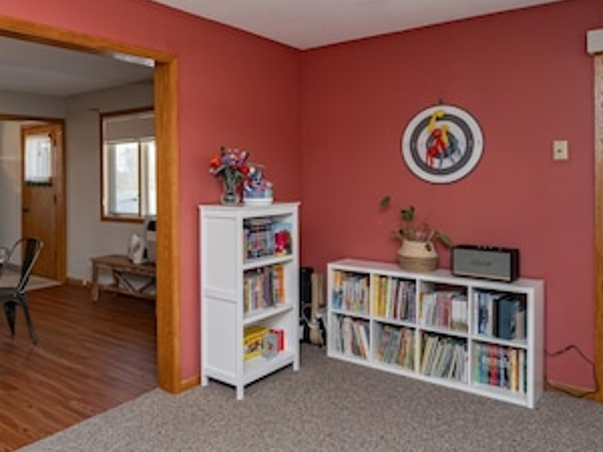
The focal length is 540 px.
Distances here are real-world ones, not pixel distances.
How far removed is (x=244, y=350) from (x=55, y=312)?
264cm

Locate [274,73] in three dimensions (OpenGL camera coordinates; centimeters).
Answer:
(-23, 120, -410)

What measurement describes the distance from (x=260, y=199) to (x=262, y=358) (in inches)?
40.5

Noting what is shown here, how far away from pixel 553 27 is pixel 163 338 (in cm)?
307

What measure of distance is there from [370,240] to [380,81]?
1.19 m

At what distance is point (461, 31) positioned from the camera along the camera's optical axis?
3.73 m

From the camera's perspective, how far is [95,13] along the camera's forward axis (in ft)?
8.69

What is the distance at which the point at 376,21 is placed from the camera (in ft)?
12.0

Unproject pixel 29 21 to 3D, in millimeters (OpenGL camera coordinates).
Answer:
(-1320, 991, -2317)

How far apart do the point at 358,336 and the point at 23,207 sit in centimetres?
503

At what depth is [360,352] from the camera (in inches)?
157

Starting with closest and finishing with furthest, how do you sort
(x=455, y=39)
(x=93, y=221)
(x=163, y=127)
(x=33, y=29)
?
(x=33, y=29) < (x=163, y=127) < (x=455, y=39) < (x=93, y=221)

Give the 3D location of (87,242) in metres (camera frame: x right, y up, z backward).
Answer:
(-2.57, -0.19, -6.09)

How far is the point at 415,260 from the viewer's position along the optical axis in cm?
379

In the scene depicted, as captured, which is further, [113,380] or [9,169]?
[9,169]

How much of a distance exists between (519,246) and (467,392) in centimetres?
98

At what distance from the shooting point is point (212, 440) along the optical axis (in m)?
2.79

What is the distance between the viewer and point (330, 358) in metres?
4.06

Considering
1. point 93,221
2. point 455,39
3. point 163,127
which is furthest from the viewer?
point 93,221

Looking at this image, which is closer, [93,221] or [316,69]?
[316,69]

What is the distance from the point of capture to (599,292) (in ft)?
11.6

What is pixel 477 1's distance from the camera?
335 centimetres
